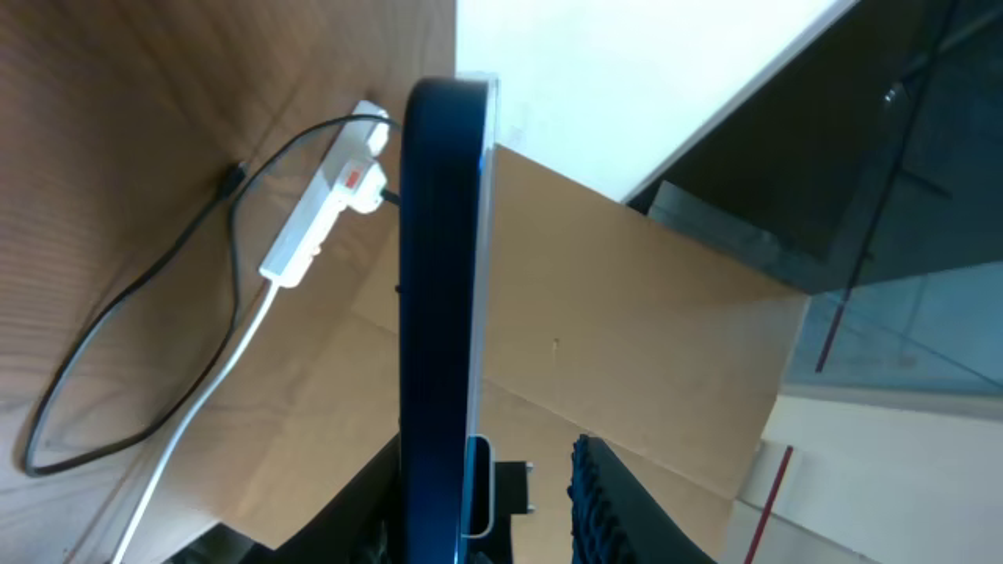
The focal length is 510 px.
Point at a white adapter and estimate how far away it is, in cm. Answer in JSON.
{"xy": [350, 179], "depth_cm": 49.6}
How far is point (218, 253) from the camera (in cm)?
41.3
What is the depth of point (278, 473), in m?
0.886
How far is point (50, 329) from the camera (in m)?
0.281
